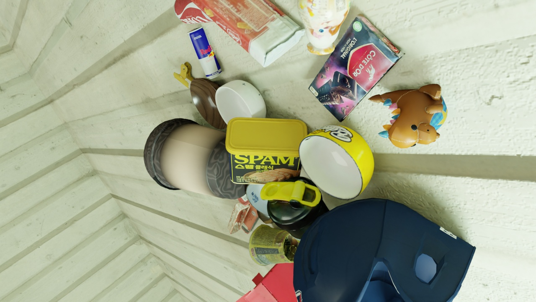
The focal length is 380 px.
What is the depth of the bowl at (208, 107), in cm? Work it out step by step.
Edges: (204, 78), (213, 127)
Real size ~ 10.5 cm
Size in pixels = sqrt((213 - 204)**2 + (127 - 78)**2) = 50 px
Distance from the camera = focal length * real size / size in pixels = 380 * 10.5 / 50 = 79.8 cm
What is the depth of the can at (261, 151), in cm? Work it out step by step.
Edges: (225, 135), (307, 135)
Real size ~ 14.4 cm
Size in pixels = 307 - 225 = 82 px
Distance from the camera = focal length * real size / size in pixels = 380 * 14.4 / 82 = 66.7 cm
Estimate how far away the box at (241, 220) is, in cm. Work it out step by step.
Edges: (247, 204), (247, 233)
Real size ~ 7.9 cm
Size in pixels = 233 - 204 = 29 px
Distance from the camera = focal length * real size / size in pixels = 380 * 7.9 / 29 = 103.5 cm
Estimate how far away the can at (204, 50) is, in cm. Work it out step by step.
Edges: (194, 29), (215, 77)
Real size ~ 10.0 cm
Size in pixels = sqrt((215 - 194)**2 + (77 - 29)**2) = 52 px
Distance from the camera = focal length * real size / size in pixels = 380 * 10.0 / 52 = 73.1 cm
